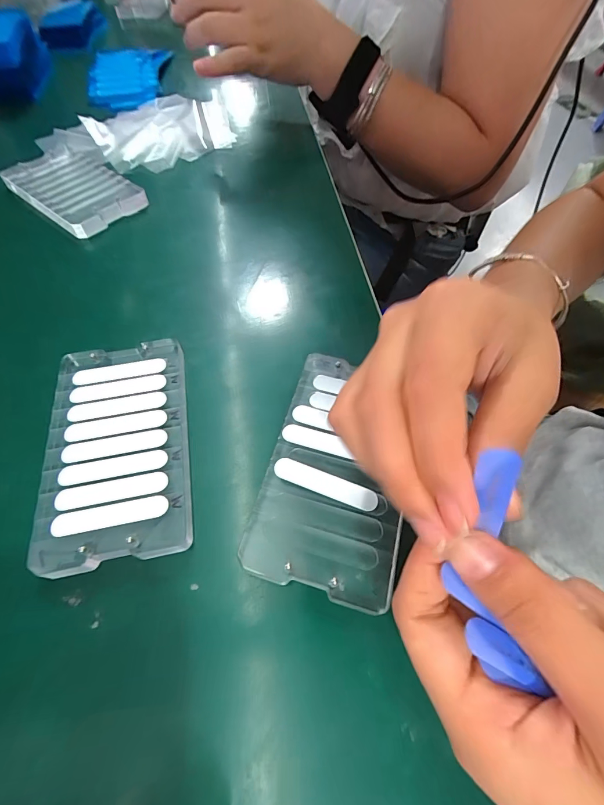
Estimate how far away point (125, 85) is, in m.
0.431
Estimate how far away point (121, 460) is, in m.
0.189
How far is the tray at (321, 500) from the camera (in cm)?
18.8
